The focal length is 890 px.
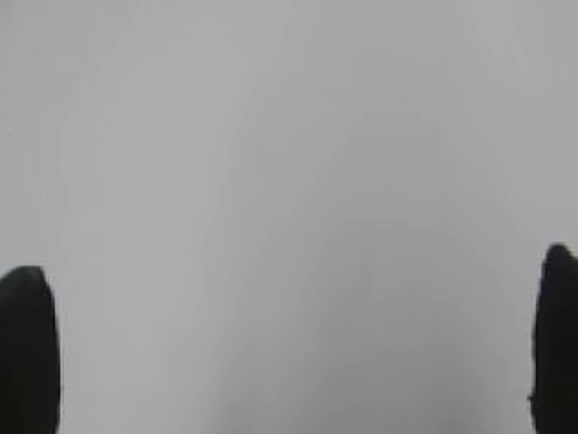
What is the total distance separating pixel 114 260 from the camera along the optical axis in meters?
0.361

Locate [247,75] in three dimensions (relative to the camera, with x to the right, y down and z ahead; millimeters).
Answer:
(-19, -65, 409)

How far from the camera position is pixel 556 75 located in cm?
41.3

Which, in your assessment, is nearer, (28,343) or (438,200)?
(28,343)

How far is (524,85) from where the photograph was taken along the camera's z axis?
0.410 m

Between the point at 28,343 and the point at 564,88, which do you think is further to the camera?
the point at 564,88

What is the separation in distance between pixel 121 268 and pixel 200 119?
3.04 inches

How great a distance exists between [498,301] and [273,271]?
0.089 m

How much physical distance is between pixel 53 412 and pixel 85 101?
0.297 meters

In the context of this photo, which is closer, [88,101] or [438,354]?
[438,354]

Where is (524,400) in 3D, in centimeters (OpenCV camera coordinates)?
(8.7, 6.7, 33.8)

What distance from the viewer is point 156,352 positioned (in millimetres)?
344

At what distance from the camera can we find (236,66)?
41.1 centimetres

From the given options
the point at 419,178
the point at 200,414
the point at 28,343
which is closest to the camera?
the point at 28,343

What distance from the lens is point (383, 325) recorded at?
0.351 m

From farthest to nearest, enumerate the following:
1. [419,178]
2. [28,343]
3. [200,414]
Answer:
1. [419,178]
2. [200,414]
3. [28,343]

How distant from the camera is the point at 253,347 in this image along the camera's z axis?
345mm

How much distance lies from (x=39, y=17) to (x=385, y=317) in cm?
21.7

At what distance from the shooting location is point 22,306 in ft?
0.349

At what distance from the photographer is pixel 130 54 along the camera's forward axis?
0.414m

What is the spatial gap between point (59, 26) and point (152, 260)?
13.4cm

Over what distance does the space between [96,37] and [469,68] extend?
17.6cm

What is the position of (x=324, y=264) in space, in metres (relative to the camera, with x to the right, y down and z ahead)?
(0.014, 0.019, 0.363)
